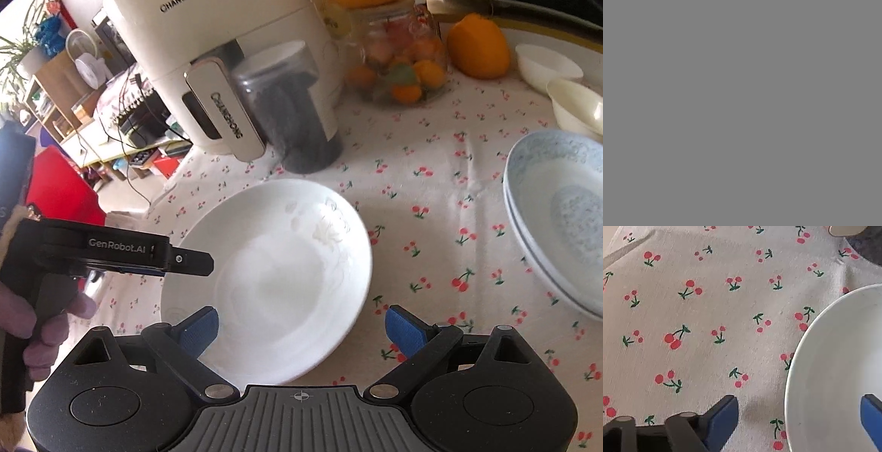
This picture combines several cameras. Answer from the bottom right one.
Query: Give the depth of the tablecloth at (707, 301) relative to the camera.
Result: 0.192 m
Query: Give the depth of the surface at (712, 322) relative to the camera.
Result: 0.187 m
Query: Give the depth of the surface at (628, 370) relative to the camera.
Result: 0.173 m
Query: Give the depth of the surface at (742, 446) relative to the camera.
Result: 0.160 m
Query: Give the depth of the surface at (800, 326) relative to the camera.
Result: 0.188 m
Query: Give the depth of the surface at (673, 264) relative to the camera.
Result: 0.202 m
